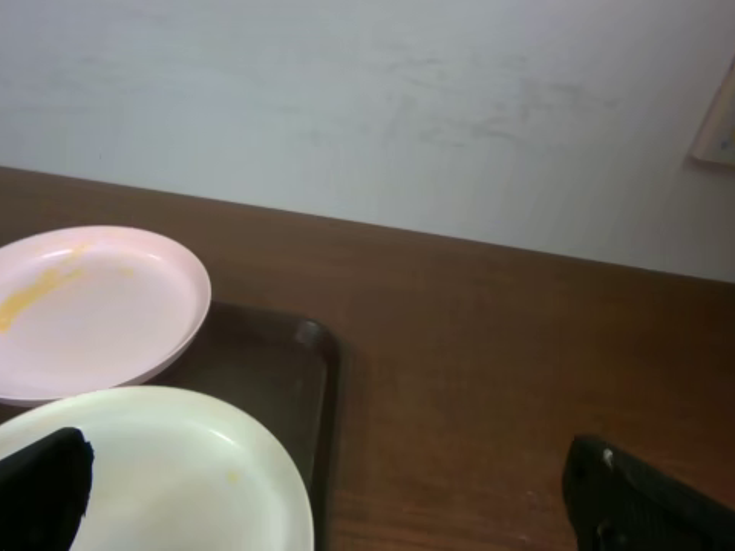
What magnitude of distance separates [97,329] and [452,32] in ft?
1.454

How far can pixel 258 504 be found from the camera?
25.2cm

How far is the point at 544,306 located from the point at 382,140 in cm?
25.3

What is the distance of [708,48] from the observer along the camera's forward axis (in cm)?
52.3

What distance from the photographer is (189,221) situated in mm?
549

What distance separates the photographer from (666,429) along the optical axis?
14.95 inches

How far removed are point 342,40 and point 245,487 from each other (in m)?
0.451

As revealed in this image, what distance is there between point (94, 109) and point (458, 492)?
0.566 metres

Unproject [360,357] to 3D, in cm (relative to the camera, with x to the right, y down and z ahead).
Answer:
(-0.6, 6.4, 39.0)

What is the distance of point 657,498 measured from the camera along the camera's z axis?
7.3 cm

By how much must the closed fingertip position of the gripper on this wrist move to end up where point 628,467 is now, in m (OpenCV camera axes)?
(0.049, -0.005, -0.014)

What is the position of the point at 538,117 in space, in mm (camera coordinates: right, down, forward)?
(185, -173, 559)

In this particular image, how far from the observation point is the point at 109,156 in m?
0.590

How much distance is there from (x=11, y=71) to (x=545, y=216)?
0.655 meters

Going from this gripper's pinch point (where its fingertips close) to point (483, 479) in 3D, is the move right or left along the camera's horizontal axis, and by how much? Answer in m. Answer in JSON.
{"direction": "right", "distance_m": 0.078}

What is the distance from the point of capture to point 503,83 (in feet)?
1.782

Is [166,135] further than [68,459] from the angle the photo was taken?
Yes

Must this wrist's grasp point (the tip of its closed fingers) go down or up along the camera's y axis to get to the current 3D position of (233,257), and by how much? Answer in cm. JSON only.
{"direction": "up", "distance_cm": 5.2}

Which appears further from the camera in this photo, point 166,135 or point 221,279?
point 166,135

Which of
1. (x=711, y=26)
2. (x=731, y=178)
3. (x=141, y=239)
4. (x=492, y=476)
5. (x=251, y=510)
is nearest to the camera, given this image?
(x=251, y=510)

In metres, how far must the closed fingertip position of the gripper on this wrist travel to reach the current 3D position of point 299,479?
0.177

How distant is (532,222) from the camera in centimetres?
61.7

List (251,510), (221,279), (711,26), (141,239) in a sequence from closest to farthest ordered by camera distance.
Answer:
(251,510) < (141,239) < (221,279) < (711,26)

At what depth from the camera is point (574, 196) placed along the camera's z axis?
60.0 cm

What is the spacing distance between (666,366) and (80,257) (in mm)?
509

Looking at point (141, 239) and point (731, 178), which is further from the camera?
point (731, 178)

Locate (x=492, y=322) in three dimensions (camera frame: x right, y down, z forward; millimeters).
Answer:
(113, 43, 468)
